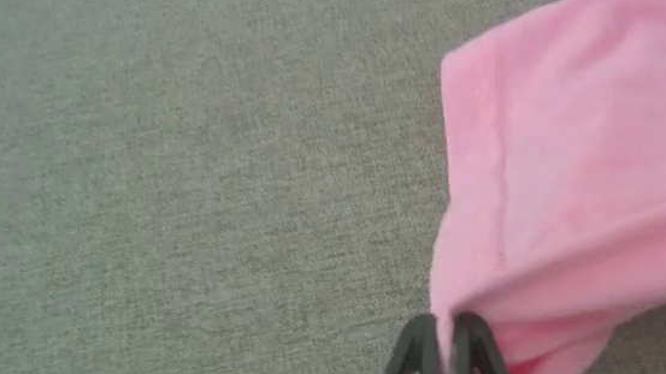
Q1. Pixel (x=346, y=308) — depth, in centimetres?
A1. 17.6 centimetres

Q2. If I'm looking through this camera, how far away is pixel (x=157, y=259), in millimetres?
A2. 200 millimetres

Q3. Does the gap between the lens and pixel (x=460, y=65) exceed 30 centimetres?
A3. No

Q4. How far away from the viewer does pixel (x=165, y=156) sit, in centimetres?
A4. 21.9 centimetres

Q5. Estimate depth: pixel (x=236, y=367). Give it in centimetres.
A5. 17.7 centimetres

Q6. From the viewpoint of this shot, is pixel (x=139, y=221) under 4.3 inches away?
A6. No

